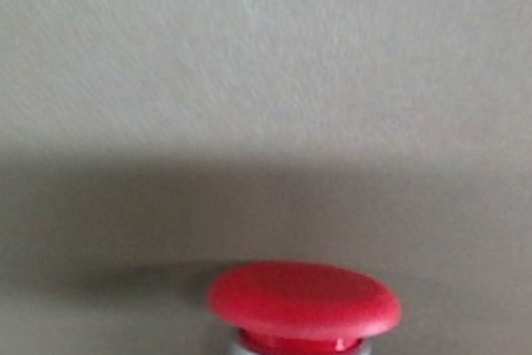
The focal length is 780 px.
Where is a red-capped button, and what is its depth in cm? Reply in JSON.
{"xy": [296, 309], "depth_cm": 15.3}
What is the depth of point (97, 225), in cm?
16.6
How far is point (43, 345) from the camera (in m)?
0.169
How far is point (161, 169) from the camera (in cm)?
16.7
